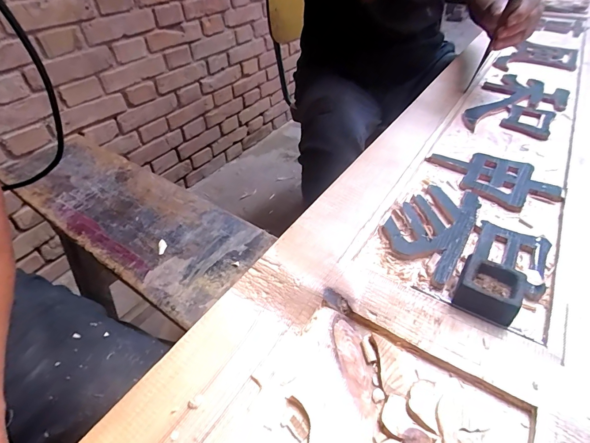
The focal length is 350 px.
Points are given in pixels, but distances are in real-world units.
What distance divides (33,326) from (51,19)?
3.019 feet

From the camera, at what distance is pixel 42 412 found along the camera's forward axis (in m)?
0.266

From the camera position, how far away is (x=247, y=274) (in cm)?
32.7

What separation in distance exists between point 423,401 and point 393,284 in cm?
10.2

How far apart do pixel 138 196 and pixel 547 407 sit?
501 mm

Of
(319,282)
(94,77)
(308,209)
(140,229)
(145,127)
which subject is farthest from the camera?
(145,127)

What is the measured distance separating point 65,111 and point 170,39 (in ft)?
1.459

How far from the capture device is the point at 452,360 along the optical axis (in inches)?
10.47

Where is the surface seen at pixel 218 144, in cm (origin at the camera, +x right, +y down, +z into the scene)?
(-34.3, -34.5, 155.7)

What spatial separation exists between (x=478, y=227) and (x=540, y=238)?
6.1cm

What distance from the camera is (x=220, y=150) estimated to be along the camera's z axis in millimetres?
1573

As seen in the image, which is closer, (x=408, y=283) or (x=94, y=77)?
(x=408, y=283)

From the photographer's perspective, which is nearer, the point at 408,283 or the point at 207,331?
the point at 207,331

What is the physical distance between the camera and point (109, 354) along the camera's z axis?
0.987 ft

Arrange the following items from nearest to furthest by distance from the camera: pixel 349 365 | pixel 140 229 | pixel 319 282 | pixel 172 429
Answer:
pixel 172 429 < pixel 349 365 < pixel 319 282 < pixel 140 229

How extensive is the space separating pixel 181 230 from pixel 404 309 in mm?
284

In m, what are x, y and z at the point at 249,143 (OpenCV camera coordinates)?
(-0.223, -0.382, 1.695)

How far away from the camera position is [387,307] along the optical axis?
30.0cm

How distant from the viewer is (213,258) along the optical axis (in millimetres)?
401

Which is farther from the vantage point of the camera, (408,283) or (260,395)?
(408,283)

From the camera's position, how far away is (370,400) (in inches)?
9.88

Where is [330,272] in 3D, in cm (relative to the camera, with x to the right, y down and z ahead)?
(3.4, 4.8, 32.9)

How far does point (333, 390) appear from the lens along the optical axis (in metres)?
0.256
